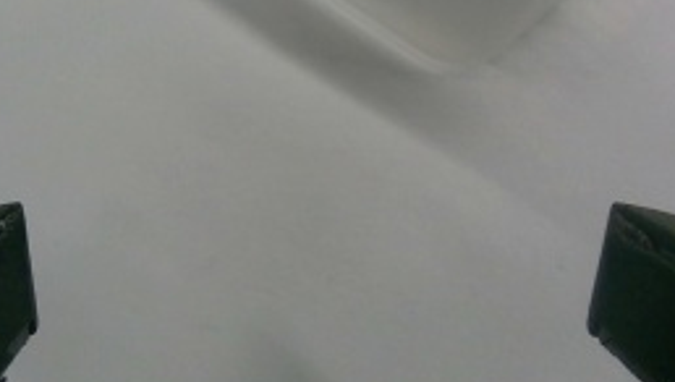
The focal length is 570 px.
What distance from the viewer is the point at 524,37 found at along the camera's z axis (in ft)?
0.822

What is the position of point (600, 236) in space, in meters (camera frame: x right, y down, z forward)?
(0.086, 0.015, 0.201)

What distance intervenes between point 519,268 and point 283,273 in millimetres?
75

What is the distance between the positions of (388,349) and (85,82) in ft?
0.441

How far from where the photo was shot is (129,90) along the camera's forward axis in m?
0.192

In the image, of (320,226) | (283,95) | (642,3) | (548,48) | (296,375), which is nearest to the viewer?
(296,375)

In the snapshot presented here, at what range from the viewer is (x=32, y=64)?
190mm

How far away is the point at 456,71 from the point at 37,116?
6.14 inches

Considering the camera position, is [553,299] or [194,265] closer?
[194,265]

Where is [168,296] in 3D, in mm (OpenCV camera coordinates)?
(-48, 30, 155)

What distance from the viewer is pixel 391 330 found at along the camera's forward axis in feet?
0.543

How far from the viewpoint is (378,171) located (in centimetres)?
19.6

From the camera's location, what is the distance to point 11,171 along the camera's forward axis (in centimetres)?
16.5

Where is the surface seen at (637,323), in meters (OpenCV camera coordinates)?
(0.041, 0.018, 0.085)

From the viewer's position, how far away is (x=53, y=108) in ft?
0.594

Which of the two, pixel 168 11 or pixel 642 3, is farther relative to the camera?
pixel 642 3

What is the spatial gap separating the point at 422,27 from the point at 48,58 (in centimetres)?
13.8

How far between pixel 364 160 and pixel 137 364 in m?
0.099

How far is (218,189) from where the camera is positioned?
17.8cm

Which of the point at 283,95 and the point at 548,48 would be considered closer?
the point at 283,95

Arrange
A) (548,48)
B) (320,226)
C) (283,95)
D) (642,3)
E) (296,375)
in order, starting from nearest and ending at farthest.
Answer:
(296,375) < (320,226) < (283,95) < (548,48) < (642,3)

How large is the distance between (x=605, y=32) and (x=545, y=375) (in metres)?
0.164

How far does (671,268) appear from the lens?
80mm
